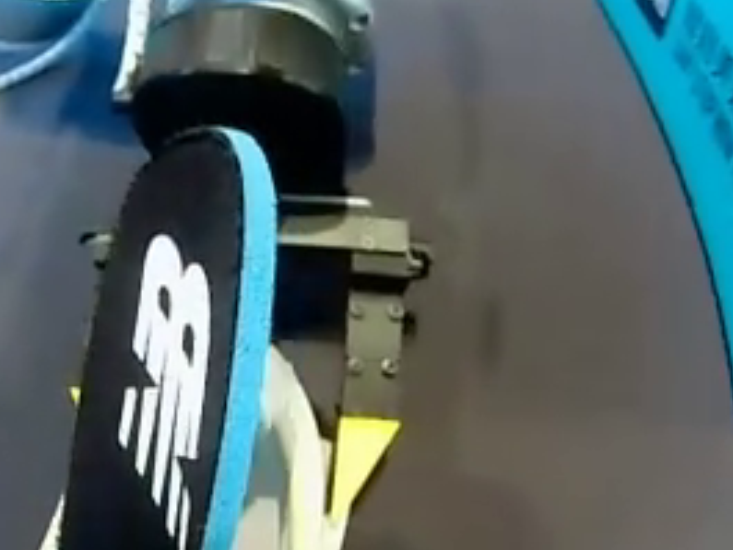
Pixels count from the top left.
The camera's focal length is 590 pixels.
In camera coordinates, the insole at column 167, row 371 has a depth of 10.9cm.
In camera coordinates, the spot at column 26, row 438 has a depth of 22.6cm.
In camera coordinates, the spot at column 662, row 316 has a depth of 27.5cm.
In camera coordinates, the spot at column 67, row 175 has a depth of 31.2cm.
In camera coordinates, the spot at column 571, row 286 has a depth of 28.2cm.
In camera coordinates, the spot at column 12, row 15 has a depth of 26.3cm.
